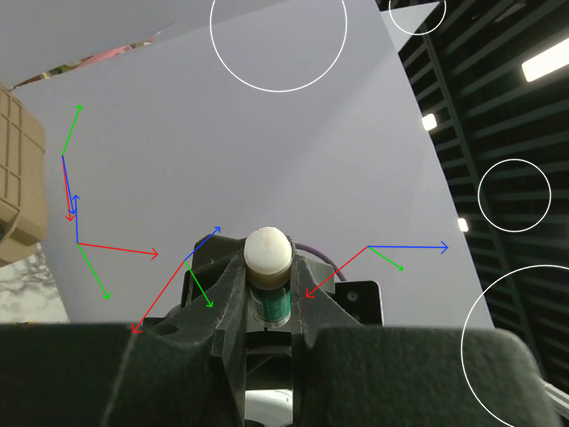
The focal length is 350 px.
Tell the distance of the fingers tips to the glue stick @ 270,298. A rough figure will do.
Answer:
about 16 millimeters
